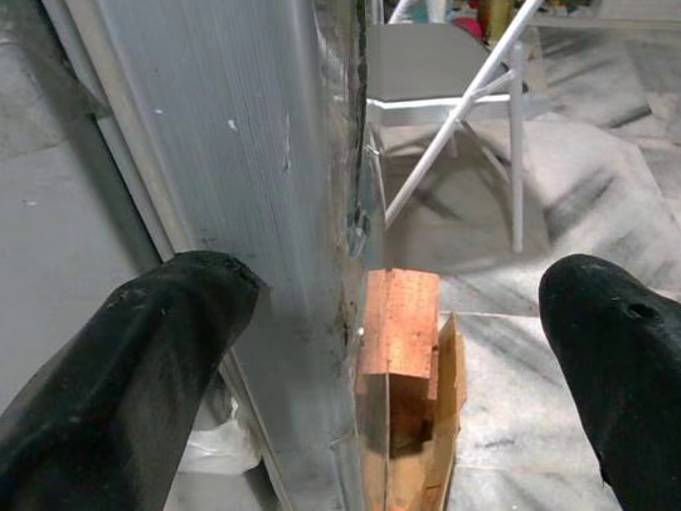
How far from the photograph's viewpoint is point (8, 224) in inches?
3.69

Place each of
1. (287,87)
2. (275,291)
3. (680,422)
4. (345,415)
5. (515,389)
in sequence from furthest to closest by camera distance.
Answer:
(515,389) > (345,415) > (275,291) > (287,87) > (680,422)

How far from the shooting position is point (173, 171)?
8.9 cm

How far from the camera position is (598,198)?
120.6 centimetres

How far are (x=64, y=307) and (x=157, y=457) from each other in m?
0.054

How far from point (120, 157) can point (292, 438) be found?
4.32 inches

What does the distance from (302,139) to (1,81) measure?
4.5cm

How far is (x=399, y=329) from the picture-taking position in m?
0.784

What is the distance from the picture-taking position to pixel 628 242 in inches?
43.25

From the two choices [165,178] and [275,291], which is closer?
[165,178]

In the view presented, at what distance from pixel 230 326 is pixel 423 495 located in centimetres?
77.0

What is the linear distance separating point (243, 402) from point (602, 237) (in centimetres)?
114.0

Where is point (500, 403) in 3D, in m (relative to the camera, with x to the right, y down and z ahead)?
(0.277, 0.256, 0.881)

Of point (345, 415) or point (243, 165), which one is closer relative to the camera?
point (243, 165)

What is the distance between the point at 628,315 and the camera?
0.237ft

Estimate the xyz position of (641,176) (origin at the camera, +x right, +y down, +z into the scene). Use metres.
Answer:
(0.753, -0.197, 1.262)

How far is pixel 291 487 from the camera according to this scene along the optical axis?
0.193 metres

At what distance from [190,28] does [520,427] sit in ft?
2.959

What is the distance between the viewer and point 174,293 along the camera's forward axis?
7.6 centimetres

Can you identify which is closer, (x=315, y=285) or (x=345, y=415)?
(x=315, y=285)

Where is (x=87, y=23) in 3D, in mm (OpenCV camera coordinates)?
(-36, -33, 74)

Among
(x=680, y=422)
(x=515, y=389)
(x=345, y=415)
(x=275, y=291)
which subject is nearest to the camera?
(x=680, y=422)

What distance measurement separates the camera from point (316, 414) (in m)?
0.157
